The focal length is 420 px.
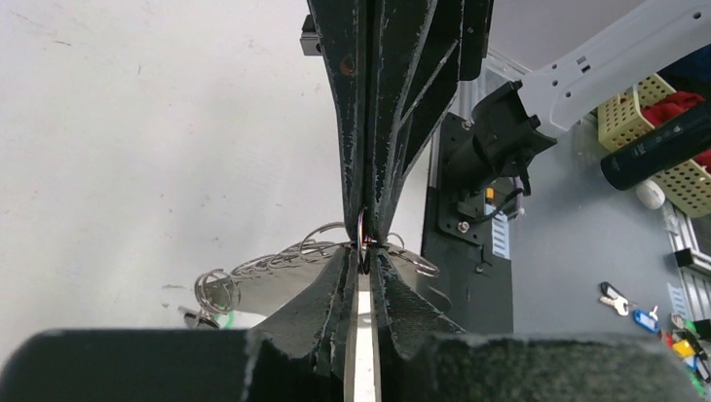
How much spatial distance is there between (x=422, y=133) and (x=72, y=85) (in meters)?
0.383

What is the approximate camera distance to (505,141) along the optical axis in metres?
0.462

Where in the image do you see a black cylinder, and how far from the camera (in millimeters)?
[679, 136], 627 millimeters

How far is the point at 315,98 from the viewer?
0.518m

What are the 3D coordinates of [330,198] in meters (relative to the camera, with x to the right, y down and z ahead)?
(-0.027, -0.003, 0.465)

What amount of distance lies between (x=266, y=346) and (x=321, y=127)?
0.480 m

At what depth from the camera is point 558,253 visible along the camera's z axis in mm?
586

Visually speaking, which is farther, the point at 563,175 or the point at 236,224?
the point at 563,175

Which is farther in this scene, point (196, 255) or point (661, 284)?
point (661, 284)

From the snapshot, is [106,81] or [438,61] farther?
[106,81]

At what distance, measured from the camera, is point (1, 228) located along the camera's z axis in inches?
12.87

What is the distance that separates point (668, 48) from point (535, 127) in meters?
0.130

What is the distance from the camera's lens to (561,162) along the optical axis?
68.9cm

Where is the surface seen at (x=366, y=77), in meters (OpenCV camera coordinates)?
(0.004, -0.038, 0.131)

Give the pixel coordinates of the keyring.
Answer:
(284, 258)

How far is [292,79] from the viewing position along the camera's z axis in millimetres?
517

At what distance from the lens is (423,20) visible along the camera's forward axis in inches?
4.83

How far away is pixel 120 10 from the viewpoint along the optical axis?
45.8 cm

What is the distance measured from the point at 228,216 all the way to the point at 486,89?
1.572 feet
